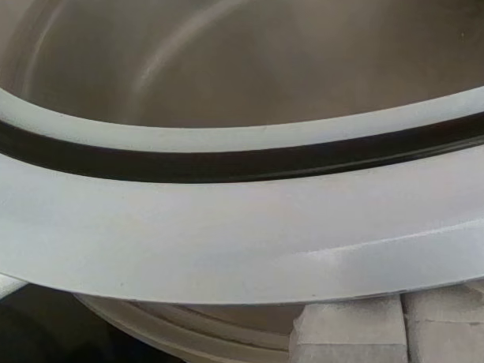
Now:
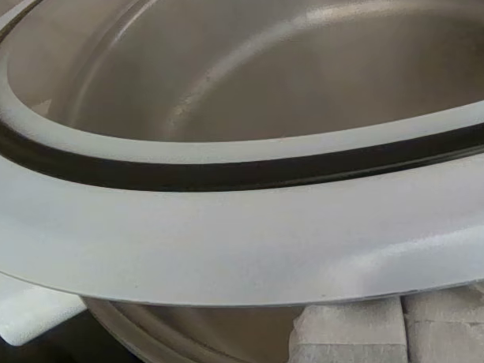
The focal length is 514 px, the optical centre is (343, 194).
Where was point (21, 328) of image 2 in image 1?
out of view
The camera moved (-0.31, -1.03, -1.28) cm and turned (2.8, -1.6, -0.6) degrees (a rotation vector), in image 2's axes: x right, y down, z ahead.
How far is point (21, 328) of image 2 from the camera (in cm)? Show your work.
Match in image 1: out of view, so can't triangulate
Estimated depth ~ 21.9 cm
